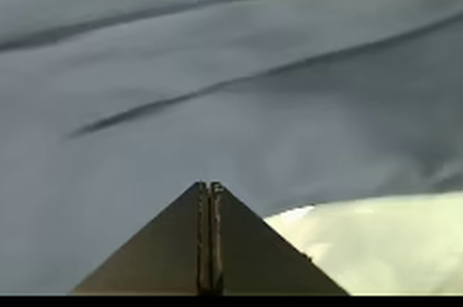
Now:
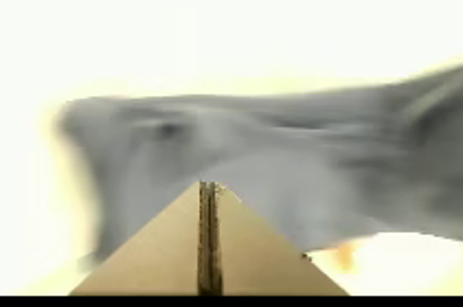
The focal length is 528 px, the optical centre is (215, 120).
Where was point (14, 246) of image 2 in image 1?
out of view
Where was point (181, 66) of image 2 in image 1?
out of view
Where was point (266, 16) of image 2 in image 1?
out of view
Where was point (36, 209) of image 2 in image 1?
out of view
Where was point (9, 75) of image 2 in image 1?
out of view
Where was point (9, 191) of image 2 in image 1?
out of view
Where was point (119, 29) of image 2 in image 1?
out of view
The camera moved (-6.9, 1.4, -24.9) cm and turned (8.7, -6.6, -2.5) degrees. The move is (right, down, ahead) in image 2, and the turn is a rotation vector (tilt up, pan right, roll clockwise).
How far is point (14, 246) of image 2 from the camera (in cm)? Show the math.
Match in image 1: out of view, so can't triangulate
Depth by eye ≈ 41.4 cm
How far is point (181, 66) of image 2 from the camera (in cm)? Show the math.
Match in image 1: out of view, so can't triangulate
Depth by eye ≈ 47.4 cm
